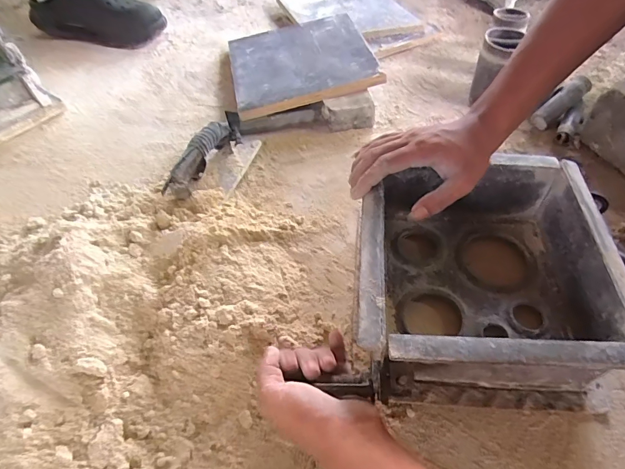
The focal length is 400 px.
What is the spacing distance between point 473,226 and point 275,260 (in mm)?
249

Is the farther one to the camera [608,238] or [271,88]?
[271,88]

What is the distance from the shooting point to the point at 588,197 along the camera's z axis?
38.6 cm

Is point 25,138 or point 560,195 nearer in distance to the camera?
point 560,195

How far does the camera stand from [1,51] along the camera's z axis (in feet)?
1.87

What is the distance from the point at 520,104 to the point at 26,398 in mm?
507

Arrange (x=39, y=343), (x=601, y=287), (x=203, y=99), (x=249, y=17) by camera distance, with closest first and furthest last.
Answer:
(x=601, y=287) → (x=39, y=343) → (x=203, y=99) → (x=249, y=17)

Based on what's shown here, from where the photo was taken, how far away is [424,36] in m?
0.82

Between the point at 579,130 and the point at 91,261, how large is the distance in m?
0.68

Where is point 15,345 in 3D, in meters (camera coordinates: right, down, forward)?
(-0.247, 0.093, 0.374)

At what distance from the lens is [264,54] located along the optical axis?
0.70 m

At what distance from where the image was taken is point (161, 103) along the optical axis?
686 mm

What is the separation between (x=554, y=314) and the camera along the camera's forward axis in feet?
1.29

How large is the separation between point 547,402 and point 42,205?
62.7cm

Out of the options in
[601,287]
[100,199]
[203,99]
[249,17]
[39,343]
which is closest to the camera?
[601,287]

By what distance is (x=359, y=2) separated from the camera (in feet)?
2.85

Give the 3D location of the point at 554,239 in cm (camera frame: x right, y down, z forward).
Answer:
(27.7, 0.6, 42.6)

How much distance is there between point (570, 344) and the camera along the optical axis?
0.954 ft

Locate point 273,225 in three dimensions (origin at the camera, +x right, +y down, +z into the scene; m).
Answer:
(-0.046, -0.012, 0.506)

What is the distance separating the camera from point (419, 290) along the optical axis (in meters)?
0.43

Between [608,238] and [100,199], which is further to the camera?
[100,199]

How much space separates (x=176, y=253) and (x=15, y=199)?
27.1 cm

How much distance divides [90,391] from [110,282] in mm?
99
